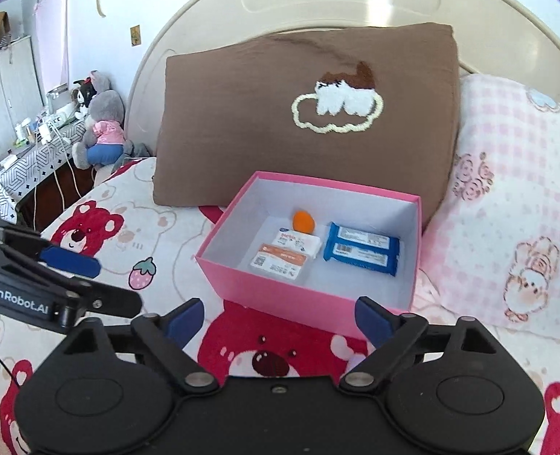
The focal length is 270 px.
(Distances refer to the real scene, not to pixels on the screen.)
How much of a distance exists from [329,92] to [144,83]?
0.70 meters

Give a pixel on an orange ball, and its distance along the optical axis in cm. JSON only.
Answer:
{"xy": [304, 221], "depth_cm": 46.6}

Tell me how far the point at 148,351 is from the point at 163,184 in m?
0.58

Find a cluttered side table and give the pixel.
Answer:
(31, 159)

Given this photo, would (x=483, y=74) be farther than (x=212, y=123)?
No

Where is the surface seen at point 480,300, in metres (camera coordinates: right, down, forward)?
(0.296, 0.103, 0.309)

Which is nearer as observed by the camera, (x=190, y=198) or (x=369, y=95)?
(x=369, y=95)

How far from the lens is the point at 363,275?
15.99 inches

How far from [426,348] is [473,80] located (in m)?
0.44

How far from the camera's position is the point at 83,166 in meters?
0.87

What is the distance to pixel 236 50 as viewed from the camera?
0.47 metres

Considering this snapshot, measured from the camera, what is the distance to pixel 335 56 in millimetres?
362

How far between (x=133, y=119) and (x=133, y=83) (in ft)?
0.53

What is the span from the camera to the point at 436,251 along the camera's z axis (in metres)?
0.36

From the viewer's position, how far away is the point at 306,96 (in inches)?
15.69

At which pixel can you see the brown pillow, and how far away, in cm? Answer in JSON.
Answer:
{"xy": [307, 135], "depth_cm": 41.5}

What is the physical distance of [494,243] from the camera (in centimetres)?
29.7

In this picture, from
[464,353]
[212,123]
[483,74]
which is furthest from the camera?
[212,123]

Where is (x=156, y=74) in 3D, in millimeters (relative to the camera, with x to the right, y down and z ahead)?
(-385, -484, 686)

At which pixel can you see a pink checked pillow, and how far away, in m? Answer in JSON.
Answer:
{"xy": [510, 207], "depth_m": 0.283}

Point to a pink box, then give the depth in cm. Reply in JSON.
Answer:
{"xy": [267, 290], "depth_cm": 32.9}

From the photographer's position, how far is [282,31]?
440mm

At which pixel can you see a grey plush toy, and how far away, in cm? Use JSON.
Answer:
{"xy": [100, 131], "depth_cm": 88.1}
